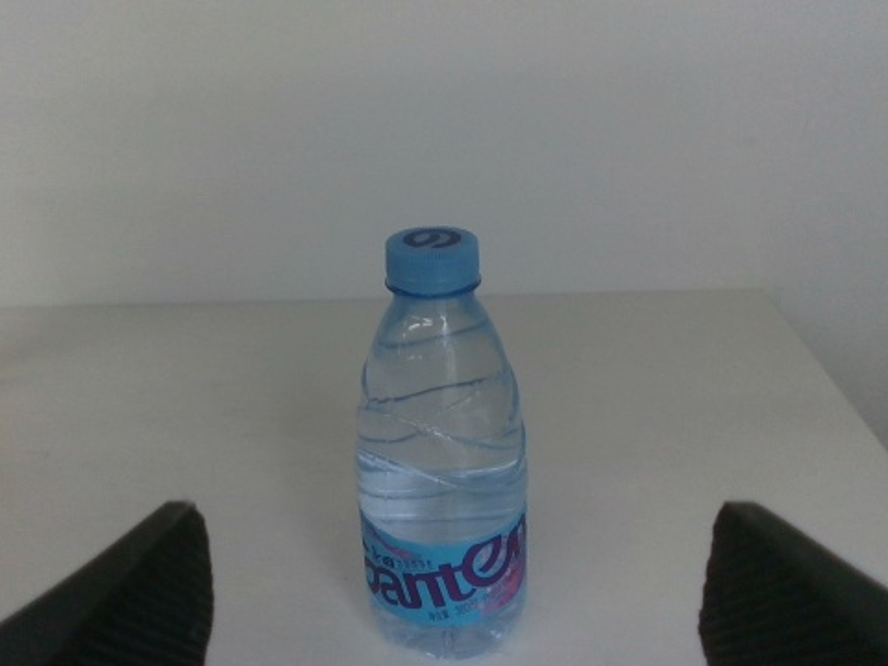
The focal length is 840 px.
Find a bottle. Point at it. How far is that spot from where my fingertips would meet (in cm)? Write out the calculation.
Where the fingertips would meet: pixel (462, 555), depth: about 11.9 cm
Bottle: pixel (443, 463), depth: about 27.7 cm
Forward = object depth - fingertip depth = 27.7 - 11.9 = 15.8 cm
Right of the fingertips: about 0.2 cm
Down from the fingertips: about 1.2 cm
Straight-line distance = sqrt(forward^2 + right^2 + down^2) = sqrt(15.8^2 + 0.2^2 + 1.2^2) = 15.8 cm
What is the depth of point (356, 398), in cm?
50.9
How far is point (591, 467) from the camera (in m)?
0.432
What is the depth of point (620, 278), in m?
0.630
